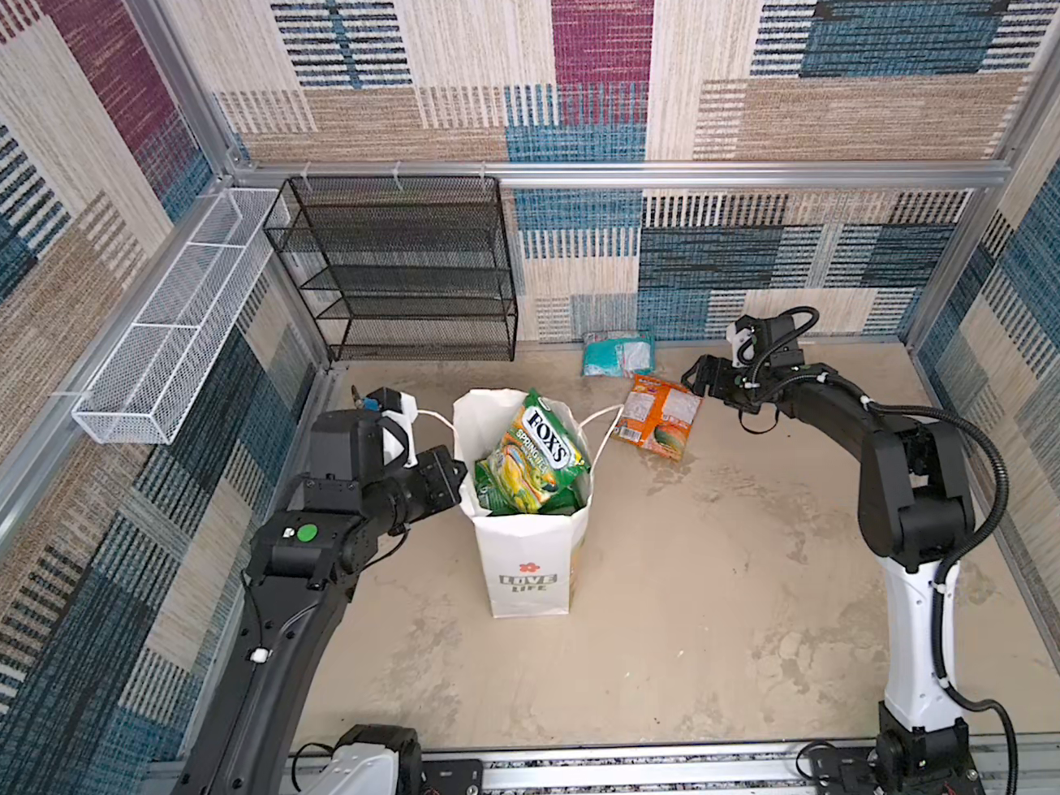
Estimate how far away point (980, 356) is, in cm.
107.5
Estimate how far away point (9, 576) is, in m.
0.592
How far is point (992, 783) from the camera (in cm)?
75.4
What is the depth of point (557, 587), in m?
0.811
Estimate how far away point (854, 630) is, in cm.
87.8
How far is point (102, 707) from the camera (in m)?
0.700
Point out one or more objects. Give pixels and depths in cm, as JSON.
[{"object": "teal tissue pack", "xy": [601, 356], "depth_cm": 118.8}, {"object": "black wire shelf rack", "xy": [389, 268], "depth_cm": 112.5}]
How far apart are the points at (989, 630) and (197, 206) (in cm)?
128.9
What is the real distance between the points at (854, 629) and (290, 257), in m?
1.105
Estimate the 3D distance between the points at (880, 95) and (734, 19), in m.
0.260
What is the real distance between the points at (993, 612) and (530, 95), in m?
1.016
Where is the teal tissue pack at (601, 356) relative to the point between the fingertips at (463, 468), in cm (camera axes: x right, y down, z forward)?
17.2, -17.0, 43.6
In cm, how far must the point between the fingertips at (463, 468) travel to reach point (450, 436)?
4.4
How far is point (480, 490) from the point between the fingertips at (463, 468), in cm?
11.1
